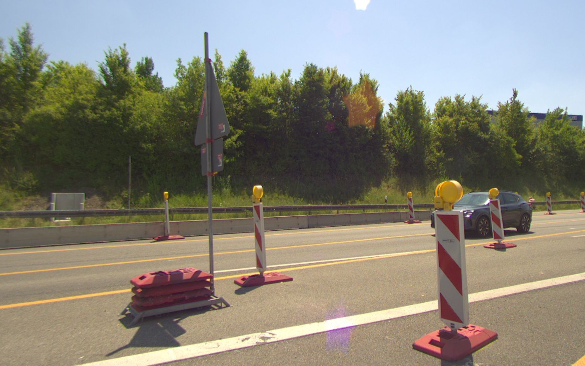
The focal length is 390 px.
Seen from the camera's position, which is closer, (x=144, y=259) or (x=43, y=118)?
(x=144, y=259)

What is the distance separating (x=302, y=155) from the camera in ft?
103

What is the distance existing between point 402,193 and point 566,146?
32.8 metres

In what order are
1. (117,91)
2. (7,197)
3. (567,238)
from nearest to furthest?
1. (567,238)
2. (7,197)
3. (117,91)

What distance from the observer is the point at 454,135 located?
131 ft

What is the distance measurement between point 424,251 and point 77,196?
67.4 feet

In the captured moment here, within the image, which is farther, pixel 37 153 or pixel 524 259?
pixel 37 153

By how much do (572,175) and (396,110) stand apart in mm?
24869

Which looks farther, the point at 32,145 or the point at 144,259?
the point at 32,145

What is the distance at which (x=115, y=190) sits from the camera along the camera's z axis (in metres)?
24.6

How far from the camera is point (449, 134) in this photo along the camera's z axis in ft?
130

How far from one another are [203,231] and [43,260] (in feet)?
19.2

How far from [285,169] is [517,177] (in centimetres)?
2725

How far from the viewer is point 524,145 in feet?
144

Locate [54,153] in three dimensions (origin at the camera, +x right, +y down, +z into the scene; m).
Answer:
(-14.35, -1.74, 25.09)

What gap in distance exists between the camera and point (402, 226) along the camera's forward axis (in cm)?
1676

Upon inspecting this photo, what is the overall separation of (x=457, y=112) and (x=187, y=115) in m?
28.1

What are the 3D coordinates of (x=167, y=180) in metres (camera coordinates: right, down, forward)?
(-8.08, -0.15, 26.31)

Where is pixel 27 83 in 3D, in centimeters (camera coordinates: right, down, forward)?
(-1810, -656, 2851)

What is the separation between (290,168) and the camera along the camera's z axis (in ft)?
102

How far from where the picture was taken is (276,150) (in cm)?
3135

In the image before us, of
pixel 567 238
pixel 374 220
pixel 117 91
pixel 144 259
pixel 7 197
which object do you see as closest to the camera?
pixel 144 259

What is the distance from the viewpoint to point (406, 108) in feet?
128
